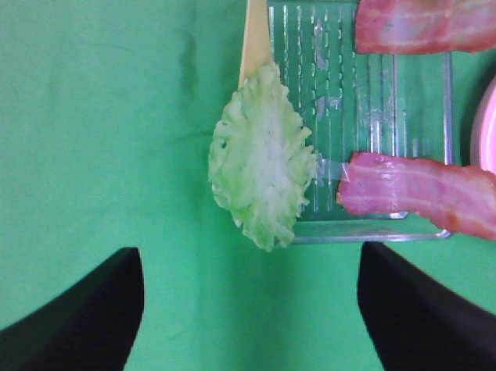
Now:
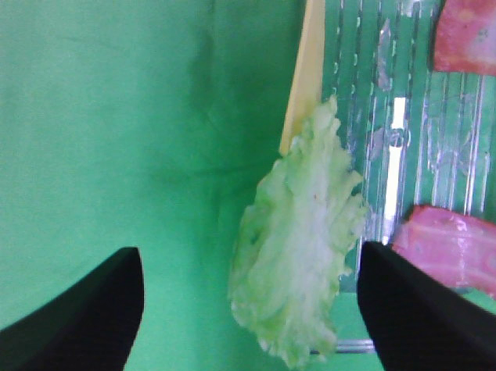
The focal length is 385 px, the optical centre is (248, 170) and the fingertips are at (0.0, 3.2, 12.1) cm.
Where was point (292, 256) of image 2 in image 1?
[254, 169]
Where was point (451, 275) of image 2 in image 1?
[387, 204]
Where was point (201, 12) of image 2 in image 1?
[185, 21]
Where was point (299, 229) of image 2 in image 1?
[257, 149]
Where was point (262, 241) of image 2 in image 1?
[230, 148]
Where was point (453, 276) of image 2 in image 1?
[389, 204]
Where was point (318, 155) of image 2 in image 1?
[268, 101]
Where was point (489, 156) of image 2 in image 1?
[406, 113]
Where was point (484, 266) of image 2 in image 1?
[410, 192]
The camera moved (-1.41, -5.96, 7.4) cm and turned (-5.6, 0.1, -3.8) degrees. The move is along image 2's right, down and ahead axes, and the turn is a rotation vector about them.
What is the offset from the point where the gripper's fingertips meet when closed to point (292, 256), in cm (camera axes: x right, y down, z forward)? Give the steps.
Same point in image 1: (254, 169)
Lens distortion: small
Corrected for the turn = (254, 169) rotated by (5.6, -0.1, 3.8) degrees = (255, 132)
Disparity in y = 132 - 256 = -124 px
Pixels from centre = 132 - 170 = -38 px
Depth = (focal length * move down - pixels from centre * move ahead) / disparity = (385 * (-5.96) - (-38) * 7.4) / (-124) = (-2294.6 - (-281.2)) / (-124) = -2013.4 / (-124) = 16.2 cm
Right of the camera = (x - centre x) * depth / focal length = (292 - 248) * 16.2 / 385 = 1.9 cm
Down from the camera = (y - centre y) * depth / focal length = (256 - 170) * 16.2 / 385 = 3.6 cm
From the fingertips = (right, down, depth) - fingertips = (1.9, 3.6, 16.2) - (0.0, 3.2, 12.1) = (1.9, 0.4, 4.1) cm
Is that point where the fingertips would close? no
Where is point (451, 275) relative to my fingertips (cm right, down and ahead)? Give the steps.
Same point in image 1: (387, 204)
Lens distortion: small
Corrected for the turn = (387, 204) rotated by (5.6, -0.1, 3.8) degrees = (384, 175)
Disparity in y = 175 - 275 = -100 px
Pixels from centre = 175 - 170 = 5 px
Depth = (focal length * move down - pixels from centre * move ahead) / disparity = (385 * (-5.96) - 5 * 7.4) / (-100) = (-2294.6 - 37) / (-100) = -2331.6 / (-100) = 23.3 cm
Right of the camera ~ 12.1 cm
Down from the camera ~ 6.3 cm
From the fingertips = (right, down, depth) - fingertips = (12.1, 6.3, 23.3) - (0.0, 3.2, 12.1) = (12.1, 3.1, 11.2) cm
Is that point where the fingertips would close? no
